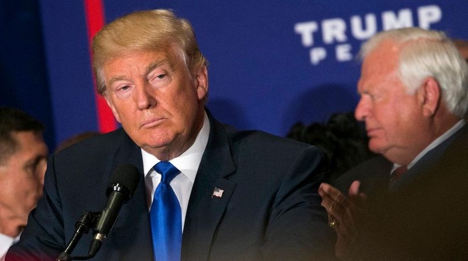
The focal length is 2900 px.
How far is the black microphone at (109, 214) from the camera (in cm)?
513.9
